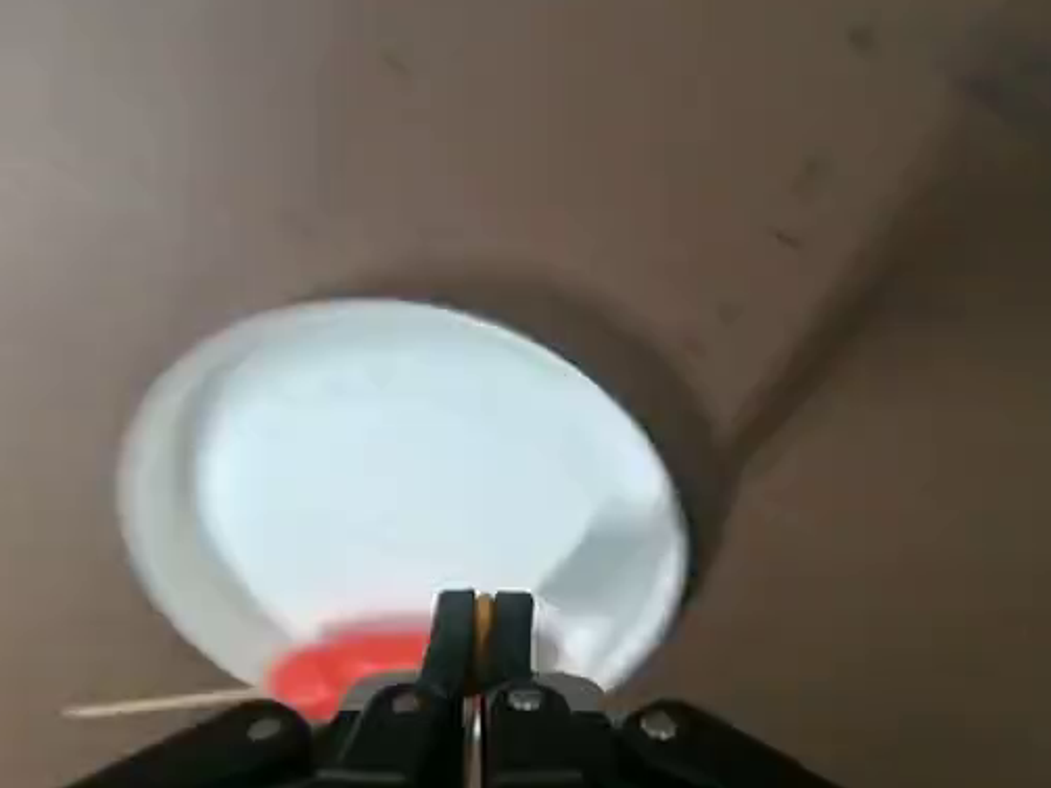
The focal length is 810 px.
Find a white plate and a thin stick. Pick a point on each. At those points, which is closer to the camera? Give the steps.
White plate: at (347, 458), depth: about 27.3 cm
Thin stick: at (176, 699), depth: about 33.9 cm
Comparison: 27.3 < 33.9
Closer to the camera: white plate
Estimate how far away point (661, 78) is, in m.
0.214
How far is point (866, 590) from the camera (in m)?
0.289
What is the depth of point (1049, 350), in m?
0.242
